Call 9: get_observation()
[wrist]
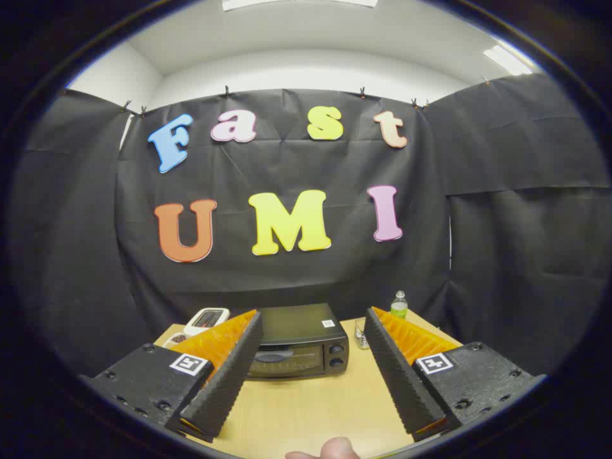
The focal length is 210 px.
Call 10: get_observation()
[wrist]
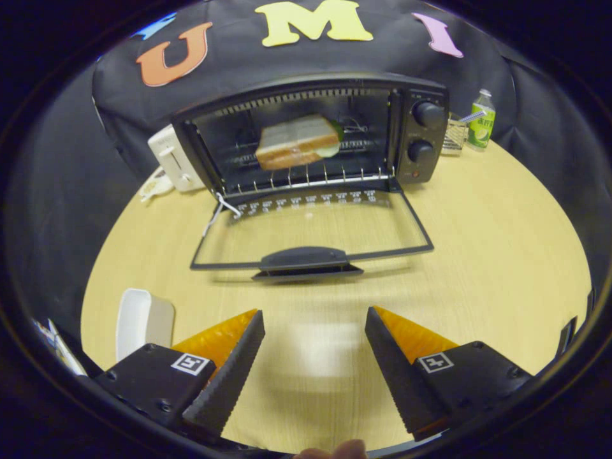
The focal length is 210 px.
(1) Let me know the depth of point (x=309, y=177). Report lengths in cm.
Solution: 29.6
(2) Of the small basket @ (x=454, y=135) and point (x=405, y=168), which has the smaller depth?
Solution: point (x=405, y=168)
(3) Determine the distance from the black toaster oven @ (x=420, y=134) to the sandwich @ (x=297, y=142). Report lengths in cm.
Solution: 15.7
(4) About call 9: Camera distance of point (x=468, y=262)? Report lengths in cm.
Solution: 82.5
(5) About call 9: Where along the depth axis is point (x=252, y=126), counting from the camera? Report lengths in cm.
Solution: 88.8
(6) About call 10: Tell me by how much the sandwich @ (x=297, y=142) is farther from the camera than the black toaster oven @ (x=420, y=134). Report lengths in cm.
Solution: 5.4
